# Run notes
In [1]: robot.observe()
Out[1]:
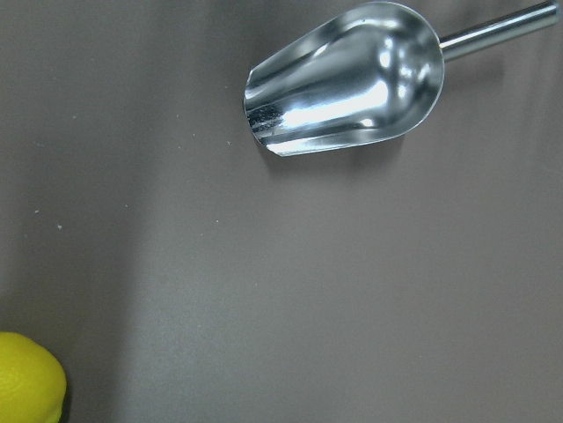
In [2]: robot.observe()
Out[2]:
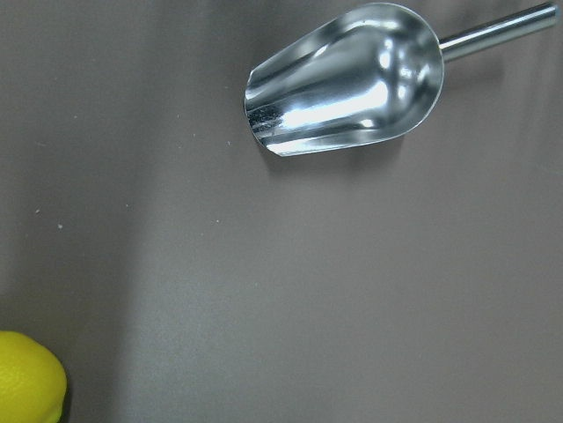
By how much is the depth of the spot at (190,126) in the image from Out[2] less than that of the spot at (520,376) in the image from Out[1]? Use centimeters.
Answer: 6.8 centimeters
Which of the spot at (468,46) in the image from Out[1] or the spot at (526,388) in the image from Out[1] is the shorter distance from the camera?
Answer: the spot at (468,46) in the image from Out[1]
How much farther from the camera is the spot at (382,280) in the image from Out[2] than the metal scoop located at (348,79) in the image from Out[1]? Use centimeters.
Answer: 4.7 centimeters
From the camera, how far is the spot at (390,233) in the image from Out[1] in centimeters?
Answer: approx. 35.4 centimeters
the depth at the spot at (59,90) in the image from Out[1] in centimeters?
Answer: approx. 30.2 centimeters
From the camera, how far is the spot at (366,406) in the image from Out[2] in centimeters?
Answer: approx. 36.6 centimeters
